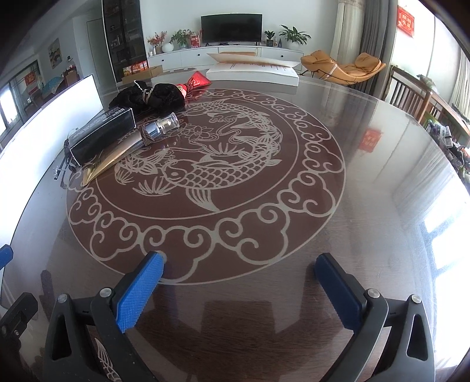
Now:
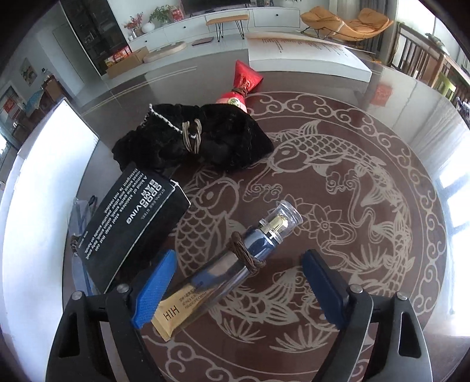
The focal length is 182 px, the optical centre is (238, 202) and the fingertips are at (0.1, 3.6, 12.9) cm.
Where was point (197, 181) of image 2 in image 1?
[144, 120]
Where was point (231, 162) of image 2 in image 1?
[160, 106]
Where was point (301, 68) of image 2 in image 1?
[242, 78]
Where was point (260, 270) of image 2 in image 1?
[151, 148]
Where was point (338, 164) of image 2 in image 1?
[226, 113]
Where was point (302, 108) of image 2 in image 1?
[222, 94]
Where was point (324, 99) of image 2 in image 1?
[242, 91]
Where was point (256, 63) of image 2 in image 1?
[210, 74]
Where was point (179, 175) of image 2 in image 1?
[137, 119]
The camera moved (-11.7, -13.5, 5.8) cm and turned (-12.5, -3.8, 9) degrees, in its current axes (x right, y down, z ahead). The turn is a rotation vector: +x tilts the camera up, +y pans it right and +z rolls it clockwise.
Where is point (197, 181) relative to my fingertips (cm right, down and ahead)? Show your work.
Same point in image 1: (144, 120)
Lens distortion: too large to triangulate
Estimated depth ≈ 15.7 cm
Right of the camera = (x − centre x) × depth ÷ focal length = (197 − 238) × 15.7 ÷ 182 = -3.5 cm
Down from the camera = (y − centre y) × depth ÷ focal length = (181 − 202) × 15.7 ÷ 182 = -1.8 cm
Offset = (right, down, depth) − fingertips = (-3.5, -1.8, 15.7) − (0.1, 3.6, 12.9) = (-3.6, -5.4, 2.8) cm
Between the fingers? no
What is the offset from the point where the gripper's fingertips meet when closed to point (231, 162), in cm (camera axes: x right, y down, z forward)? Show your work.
Same point in image 1: (160, 106)
Lens distortion: too large to triangulate
Estimated depth ≈ 13.7 cm
Right of the camera = (x − centre x) × depth ÷ focal length = (231 − 238) × 13.7 ÷ 182 = -0.5 cm
Down from the camera = (y − centre y) × depth ÷ focal length = (162 − 202) × 13.7 ÷ 182 = -3.0 cm
Offset = (right, down, depth) − fingertips = (-0.5, -3.0, 13.7) − (0.1, 3.6, 12.9) = (-0.6, -6.6, 0.8) cm
Between the fingers? no
